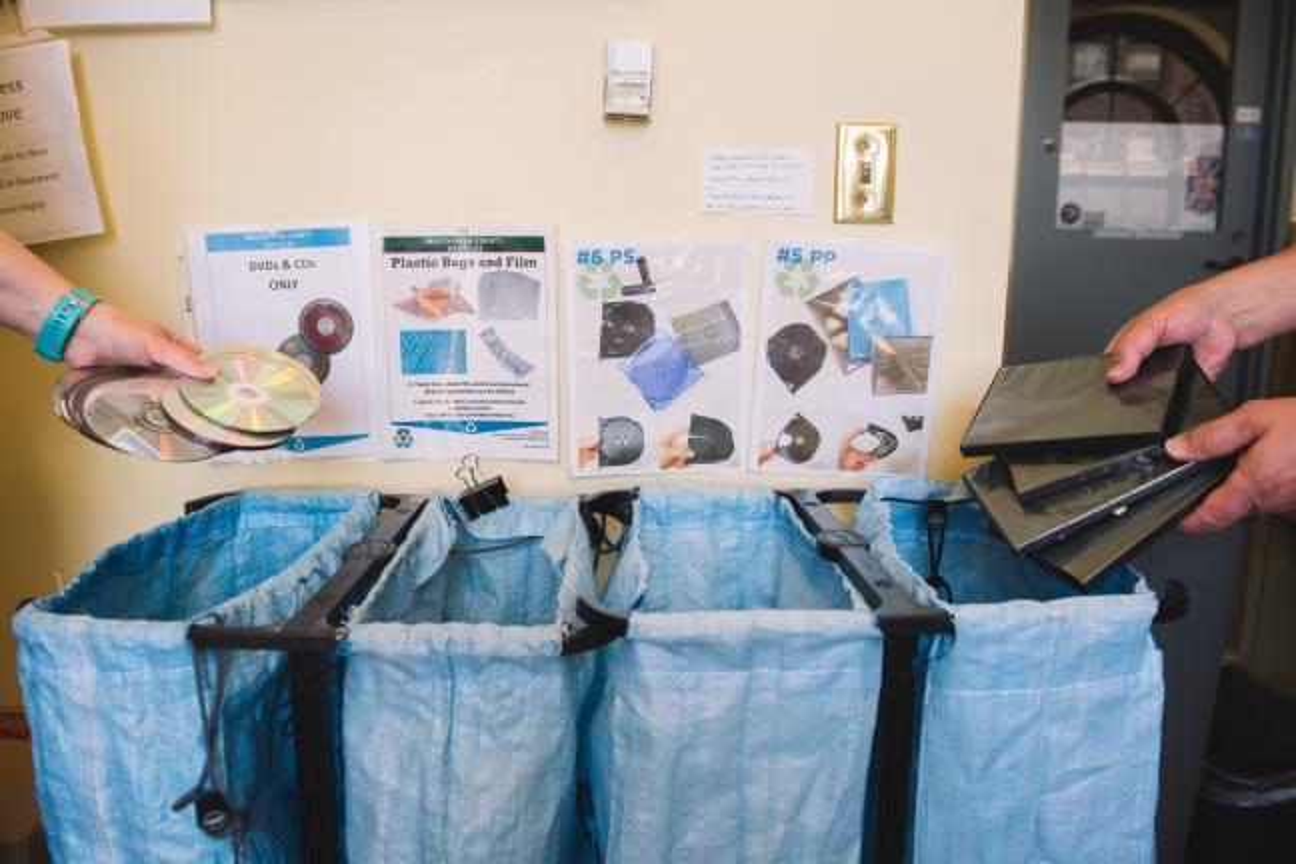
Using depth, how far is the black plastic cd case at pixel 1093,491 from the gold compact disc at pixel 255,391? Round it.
approx 69 centimeters
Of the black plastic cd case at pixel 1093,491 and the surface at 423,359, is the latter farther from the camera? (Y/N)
Y
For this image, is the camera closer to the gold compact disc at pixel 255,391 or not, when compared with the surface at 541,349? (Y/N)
Y
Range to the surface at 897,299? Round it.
83 centimeters from the camera.
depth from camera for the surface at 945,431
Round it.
It's about 86 centimeters away.
